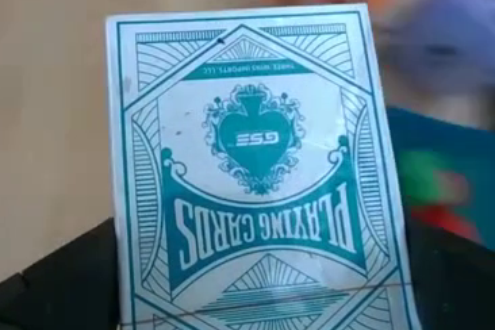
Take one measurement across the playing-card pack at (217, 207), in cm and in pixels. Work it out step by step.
Real size ≈ 6.3 cm
Edges: (115, 213), (399, 198)
Size in the image = √((399 - 115)² + (213 - 198)²) = 284 px
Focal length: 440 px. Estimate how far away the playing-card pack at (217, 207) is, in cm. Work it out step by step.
Depth = focal length × real size / size in the image = 440 × 6.3 / 284 = 9.8 cm
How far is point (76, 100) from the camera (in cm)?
27.4
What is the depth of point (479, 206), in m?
0.30
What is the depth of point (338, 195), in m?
0.10
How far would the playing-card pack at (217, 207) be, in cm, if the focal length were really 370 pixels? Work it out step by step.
Depth = focal length × real size / size in the image = 370 × 6.3 / 284 = 8.2 cm
